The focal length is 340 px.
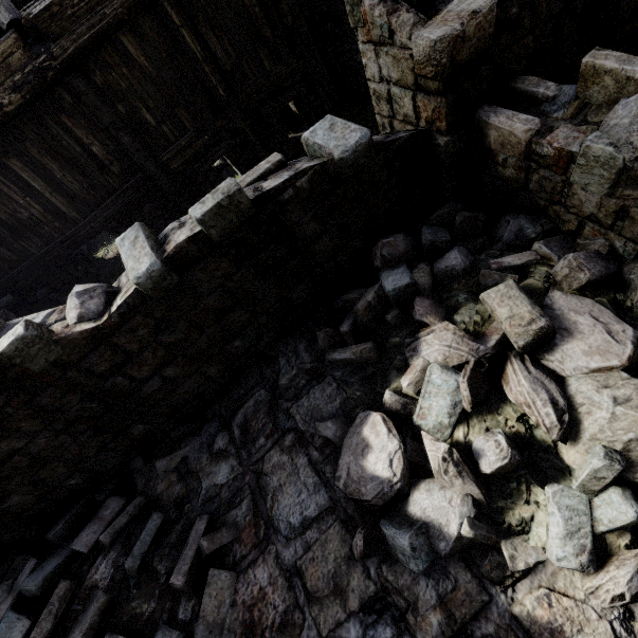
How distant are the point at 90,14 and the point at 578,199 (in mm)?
8685

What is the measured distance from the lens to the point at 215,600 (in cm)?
357

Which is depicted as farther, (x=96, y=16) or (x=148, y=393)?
(x=96, y=16)

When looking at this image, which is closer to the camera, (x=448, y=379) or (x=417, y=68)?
(x=448, y=379)

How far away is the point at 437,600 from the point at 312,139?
4.79 metres

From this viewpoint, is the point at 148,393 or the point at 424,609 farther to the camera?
the point at 148,393

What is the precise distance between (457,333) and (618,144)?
199cm

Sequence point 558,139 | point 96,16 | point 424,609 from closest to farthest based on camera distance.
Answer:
point 424,609 < point 558,139 < point 96,16

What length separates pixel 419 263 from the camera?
4175 mm

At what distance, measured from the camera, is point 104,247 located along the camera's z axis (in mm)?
12361

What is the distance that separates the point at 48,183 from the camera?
24.1ft

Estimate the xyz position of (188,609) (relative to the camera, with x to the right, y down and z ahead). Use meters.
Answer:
(-1.38, 3.09, 3.53)

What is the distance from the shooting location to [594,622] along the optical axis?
2585 millimetres

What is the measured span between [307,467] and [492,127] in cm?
435

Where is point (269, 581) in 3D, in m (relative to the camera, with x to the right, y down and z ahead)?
(-0.53, 2.81, 3.58)

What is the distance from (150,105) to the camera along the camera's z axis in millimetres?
7534

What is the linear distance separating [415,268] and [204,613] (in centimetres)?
447

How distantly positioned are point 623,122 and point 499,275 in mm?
1515

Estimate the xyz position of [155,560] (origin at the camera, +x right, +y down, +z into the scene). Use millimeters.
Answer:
(-1887, 2780, 3840)

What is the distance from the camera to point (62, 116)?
22.7ft

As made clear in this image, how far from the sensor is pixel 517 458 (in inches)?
111

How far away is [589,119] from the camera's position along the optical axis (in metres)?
3.18

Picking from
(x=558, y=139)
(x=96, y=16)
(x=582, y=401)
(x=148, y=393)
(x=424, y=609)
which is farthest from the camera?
(x=96, y=16)
